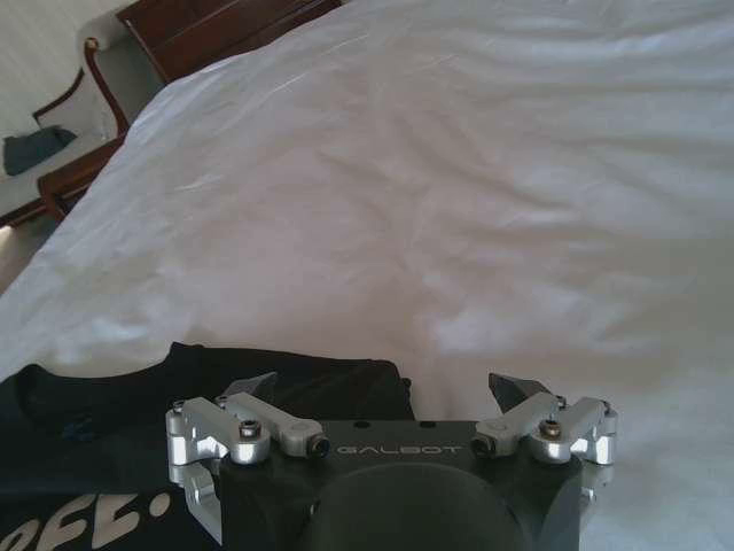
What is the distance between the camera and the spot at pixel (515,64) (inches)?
The depth is 19.6 in.
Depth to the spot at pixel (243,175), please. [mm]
It's about 606 mm away.
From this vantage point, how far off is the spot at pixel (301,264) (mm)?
The depth is 411 mm.
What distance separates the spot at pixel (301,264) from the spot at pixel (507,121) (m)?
roughly 0.240 m
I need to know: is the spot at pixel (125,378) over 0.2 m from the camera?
Yes
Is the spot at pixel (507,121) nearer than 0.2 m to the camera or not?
No
